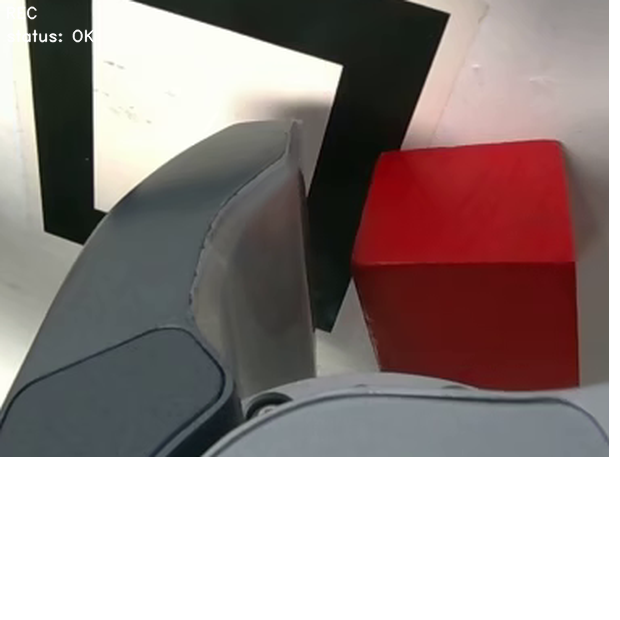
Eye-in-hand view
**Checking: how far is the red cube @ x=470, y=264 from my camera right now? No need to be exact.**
11 centimetres

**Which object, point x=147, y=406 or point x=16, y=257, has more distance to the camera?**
point x=16, y=257

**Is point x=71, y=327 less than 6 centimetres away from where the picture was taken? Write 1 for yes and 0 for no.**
0

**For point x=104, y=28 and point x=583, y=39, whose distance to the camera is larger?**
point x=104, y=28

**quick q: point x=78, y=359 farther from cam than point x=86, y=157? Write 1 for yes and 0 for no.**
0

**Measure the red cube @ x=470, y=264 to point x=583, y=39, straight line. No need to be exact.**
5 centimetres

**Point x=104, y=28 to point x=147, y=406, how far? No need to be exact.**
11 centimetres

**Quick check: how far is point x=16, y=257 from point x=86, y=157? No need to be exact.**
6 centimetres

